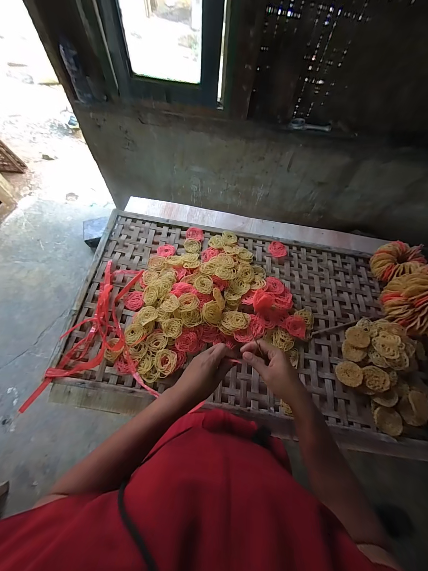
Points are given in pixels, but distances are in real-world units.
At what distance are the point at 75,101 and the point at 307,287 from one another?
1.30 meters

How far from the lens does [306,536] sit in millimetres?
205

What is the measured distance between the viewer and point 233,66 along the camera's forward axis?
83.5 cm

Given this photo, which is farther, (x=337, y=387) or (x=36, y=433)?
(x=36, y=433)

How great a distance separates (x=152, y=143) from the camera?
3.630ft

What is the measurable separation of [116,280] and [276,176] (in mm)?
1033

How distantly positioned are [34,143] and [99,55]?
1607 millimetres

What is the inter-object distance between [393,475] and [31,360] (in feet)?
6.72

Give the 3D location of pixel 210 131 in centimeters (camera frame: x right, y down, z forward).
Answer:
(-1.7, -76.2, 103.9)

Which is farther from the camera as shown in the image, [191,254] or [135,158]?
[135,158]

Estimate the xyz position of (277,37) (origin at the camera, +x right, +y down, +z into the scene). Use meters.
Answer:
(0.245, -0.950, 0.806)

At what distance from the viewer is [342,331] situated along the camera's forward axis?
0.68 meters

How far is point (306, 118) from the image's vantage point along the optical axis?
3.386ft

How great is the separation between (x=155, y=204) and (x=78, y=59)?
0.64 meters

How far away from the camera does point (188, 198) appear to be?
140.8 cm

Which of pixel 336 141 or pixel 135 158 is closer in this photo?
pixel 336 141

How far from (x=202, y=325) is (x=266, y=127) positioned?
96.4 centimetres

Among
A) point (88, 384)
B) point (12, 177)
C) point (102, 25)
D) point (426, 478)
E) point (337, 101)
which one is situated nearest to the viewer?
point (88, 384)

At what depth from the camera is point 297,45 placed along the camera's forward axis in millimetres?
823

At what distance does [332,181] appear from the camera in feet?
3.81

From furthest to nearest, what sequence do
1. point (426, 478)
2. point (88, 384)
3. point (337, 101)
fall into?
point (426, 478), point (337, 101), point (88, 384)

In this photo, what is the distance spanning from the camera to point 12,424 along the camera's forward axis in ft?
3.56

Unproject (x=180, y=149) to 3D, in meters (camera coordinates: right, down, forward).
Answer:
(-0.180, -0.728, 1.126)
